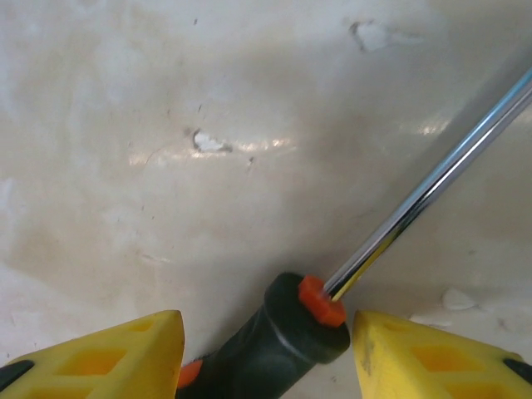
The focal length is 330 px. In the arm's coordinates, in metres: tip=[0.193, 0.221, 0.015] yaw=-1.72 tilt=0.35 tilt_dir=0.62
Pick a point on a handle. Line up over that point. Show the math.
Handle: pixel (287, 324)
Spot straight below the gripper: (268, 326)
Gap right in the image ≈ 0.006 m
Gap up in the image ≈ 0.006 m
Image right, in the arm's axes = (cos(yaw), sin(yaw)) = (cos(-1.72), sin(-1.72)) = (-0.149, -0.989)
Image up, in the arm's axes = (-sin(yaw), cos(yaw)) = (0.989, -0.149)
Move = gap right × image right + gap up × image up = 0.006 × (-0.149, -0.989) + 0.006 × (0.989, -0.149) = (0.005, -0.007) m
Goal = tip + move = (0.193, 0.221) + (0.005, -0.007) = (0.198, 0.214) m
Distance to move = √(0.005² + (-0.007)²) = 0.009 m
Lined up to begin with (within 0.02 m)? 0.009 < 0.02, so yes
